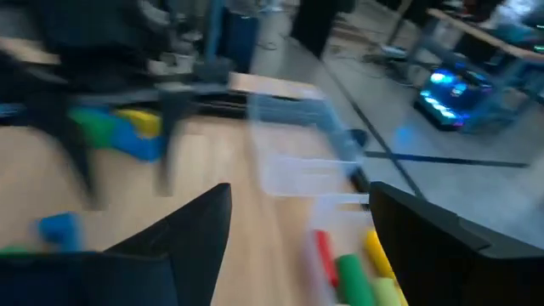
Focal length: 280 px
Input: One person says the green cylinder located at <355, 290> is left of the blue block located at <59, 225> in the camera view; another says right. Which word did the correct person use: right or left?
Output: right
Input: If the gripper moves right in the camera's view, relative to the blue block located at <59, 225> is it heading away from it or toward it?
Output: away from it
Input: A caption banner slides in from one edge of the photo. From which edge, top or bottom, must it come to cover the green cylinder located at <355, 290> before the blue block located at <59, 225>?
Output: bottom
